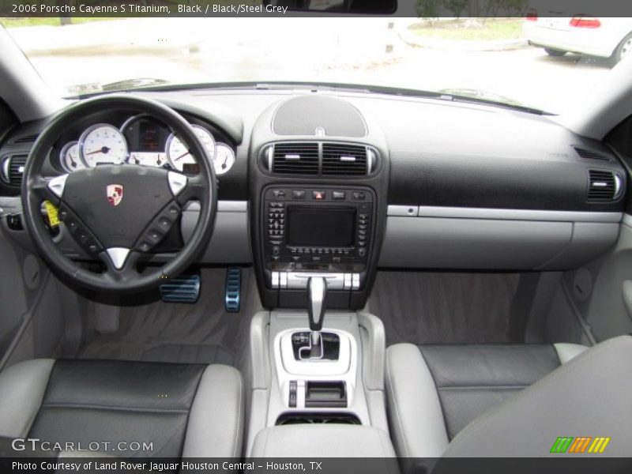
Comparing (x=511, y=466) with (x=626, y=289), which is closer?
(x=511, y=466)

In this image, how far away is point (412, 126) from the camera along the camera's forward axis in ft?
8.48

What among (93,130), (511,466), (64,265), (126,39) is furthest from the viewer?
(126,39)

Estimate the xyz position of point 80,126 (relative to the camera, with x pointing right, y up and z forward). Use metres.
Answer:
(-0.91, 0.43, 2.20)

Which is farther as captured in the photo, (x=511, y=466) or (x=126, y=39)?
(x=126, y=39)

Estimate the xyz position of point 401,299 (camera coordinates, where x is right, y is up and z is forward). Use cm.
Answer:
(50, -37, 333)

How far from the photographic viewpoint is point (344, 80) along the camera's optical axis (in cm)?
296

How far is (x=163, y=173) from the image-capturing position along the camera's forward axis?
1.78 meters

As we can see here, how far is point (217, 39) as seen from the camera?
3.09 m

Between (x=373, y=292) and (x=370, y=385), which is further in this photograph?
(x=373, y=292)

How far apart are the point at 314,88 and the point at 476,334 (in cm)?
165

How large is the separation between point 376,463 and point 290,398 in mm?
580

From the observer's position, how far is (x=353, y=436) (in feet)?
5.70

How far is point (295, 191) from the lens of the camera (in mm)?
2254

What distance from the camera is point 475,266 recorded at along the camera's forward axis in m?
2.82

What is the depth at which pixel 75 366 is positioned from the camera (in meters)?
2.11

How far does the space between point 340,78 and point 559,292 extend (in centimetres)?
164

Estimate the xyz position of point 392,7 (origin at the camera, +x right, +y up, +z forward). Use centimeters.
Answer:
(26, 79, 197)

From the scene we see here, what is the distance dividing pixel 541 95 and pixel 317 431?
7.04 ft

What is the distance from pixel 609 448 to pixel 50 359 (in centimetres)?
188

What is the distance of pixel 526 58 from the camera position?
3.19 m

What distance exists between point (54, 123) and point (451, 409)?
1.62 m

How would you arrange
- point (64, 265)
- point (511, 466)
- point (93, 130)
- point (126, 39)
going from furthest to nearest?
point (126, 39)
point (93, 130)
point (64, 265)
point (511, 466)
